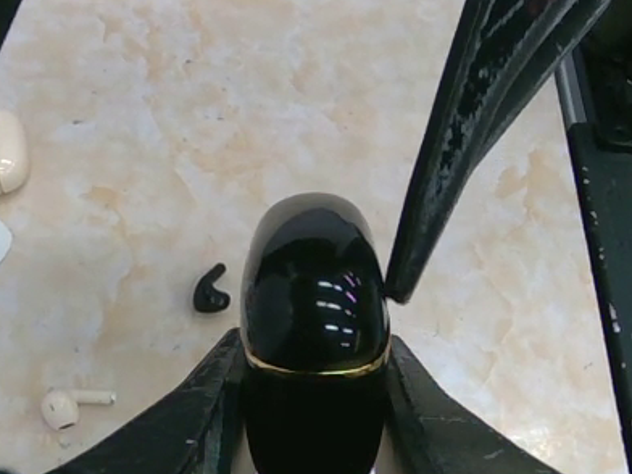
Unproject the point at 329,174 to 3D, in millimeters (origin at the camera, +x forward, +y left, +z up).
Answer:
(411, -8, 36)

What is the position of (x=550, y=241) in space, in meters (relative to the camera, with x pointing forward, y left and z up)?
(0.404, -0.136, -0.003)

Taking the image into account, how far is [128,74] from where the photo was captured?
1.433 ft

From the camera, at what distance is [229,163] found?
16.01 inches

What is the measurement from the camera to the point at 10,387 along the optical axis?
12.43 inches

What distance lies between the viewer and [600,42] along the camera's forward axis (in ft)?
1.571

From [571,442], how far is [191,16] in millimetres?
353

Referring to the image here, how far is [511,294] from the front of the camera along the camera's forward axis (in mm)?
380

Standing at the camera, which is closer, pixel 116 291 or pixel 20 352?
pixel 20 352

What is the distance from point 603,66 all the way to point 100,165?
0.337 m

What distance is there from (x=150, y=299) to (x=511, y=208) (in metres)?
0.215

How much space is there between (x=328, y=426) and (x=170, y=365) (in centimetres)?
24.4

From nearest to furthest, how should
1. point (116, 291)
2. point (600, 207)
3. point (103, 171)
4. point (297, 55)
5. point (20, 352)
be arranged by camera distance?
point (20, 352) → point (116, 291) → point (103, 171) → point (600, 207) → point (297, 55)

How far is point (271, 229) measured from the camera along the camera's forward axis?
0.400 feet

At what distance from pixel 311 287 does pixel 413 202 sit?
0.069ft

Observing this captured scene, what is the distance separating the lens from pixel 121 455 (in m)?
0.082

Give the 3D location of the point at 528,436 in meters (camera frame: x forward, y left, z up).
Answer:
(0.335, -0.103, -0.097)

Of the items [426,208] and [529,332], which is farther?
[529,332]

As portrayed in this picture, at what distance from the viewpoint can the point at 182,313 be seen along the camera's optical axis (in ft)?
1.143

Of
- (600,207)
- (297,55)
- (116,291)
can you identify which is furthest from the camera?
(297,55)

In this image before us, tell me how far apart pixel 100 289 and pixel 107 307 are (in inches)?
0.43

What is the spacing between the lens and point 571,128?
45.8 cm

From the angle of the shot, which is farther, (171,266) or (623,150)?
(623,150)
